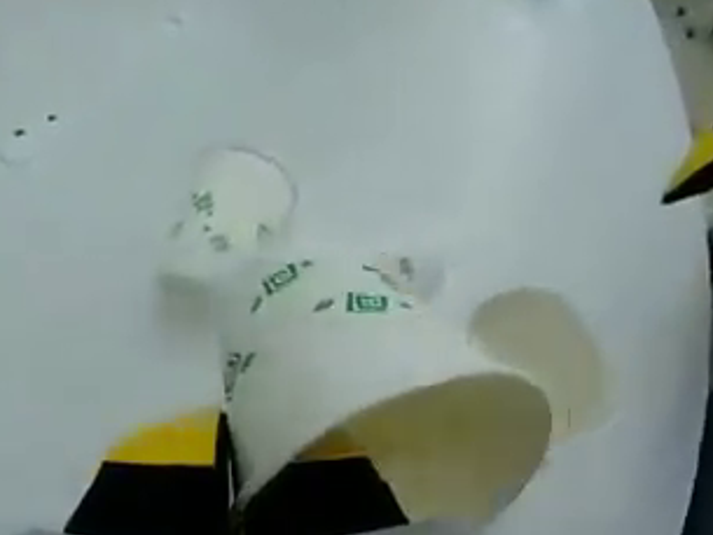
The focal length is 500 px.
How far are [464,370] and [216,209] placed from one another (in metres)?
0.227

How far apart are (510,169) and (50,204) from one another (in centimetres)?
37.5

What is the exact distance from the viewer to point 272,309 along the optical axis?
0.115 m

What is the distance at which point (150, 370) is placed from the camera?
10.77 inches

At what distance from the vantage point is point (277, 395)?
92 millimetres

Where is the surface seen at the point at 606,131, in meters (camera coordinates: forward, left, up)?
(0.442, -0.260, 0.119)

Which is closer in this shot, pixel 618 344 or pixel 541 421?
pixel 541 421

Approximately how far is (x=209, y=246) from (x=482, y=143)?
0.257 metres

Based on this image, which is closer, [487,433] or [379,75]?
[487,433]

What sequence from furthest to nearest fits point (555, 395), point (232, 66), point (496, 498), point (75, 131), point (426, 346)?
point (232, 66) > point (75, 131) > point (555, 395) > point (496, 498) > point (426, 346)

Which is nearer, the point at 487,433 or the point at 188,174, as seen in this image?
the point at 487,433

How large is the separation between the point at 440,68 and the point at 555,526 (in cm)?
41.2

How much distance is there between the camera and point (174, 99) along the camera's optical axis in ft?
1.338

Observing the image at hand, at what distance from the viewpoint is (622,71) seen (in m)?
0.514

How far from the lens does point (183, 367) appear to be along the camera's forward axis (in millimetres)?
278

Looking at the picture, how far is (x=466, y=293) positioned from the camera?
329 millimetres

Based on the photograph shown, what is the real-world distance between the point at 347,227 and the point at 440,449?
0.243 metres

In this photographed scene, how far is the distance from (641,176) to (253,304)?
0.429 m

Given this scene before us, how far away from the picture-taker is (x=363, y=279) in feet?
0.387

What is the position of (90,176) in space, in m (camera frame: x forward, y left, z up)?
(0.348, 0.210, 0.069)

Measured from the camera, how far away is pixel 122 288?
0.300m

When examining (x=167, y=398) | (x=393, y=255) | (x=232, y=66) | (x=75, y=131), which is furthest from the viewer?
(x=232, y=66)

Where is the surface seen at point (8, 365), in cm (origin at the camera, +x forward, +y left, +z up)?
(25.6, 21.4, -7.3)
